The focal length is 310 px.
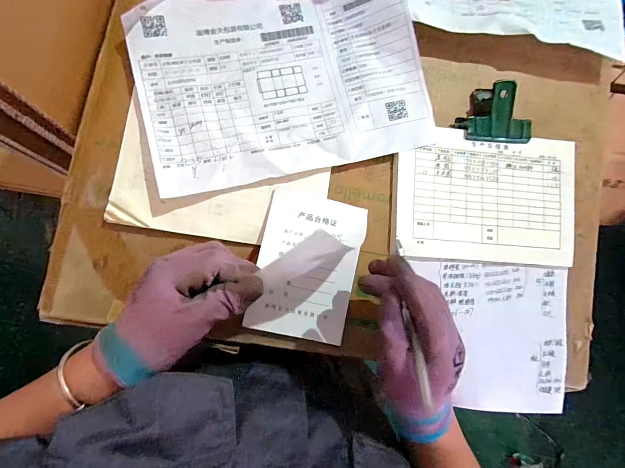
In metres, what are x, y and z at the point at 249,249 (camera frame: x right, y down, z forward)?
(-0.065, 0.016, 0.325)

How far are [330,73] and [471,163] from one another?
185mm

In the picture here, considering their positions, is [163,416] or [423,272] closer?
[163,416]

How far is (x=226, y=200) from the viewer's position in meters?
0.317

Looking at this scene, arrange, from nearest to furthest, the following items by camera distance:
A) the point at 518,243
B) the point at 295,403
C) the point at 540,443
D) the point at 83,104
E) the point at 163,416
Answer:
the point at 163,416, the point at 295,403, the point at 83,104, the point at 518,243, the point at 540,443

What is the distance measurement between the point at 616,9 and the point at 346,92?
0.349 m

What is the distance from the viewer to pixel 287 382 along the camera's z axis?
0.313 m

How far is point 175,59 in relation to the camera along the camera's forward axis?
12.70 inches

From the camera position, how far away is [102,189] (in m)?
0.308

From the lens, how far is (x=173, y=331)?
9.15 inches

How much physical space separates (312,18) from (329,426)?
0.418 meters

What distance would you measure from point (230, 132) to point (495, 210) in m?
0.298

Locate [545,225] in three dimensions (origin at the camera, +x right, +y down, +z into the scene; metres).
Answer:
(0.261, -0.009, 0.353)

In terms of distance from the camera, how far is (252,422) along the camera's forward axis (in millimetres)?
244

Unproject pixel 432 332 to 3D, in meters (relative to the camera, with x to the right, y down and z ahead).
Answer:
(0.087, 0.071, 0.228)

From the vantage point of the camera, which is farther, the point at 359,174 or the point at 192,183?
the point at 359,174

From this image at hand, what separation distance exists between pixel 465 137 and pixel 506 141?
0.048 m

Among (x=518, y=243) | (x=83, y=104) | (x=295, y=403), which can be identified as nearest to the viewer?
(x=295, y=403)

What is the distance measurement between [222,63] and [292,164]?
0.131 m

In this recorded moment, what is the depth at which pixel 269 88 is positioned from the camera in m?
0.336

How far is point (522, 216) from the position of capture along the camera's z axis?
1.152 feet

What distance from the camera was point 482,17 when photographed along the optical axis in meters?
0.362

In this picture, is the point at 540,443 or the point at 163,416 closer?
the point at 163,416
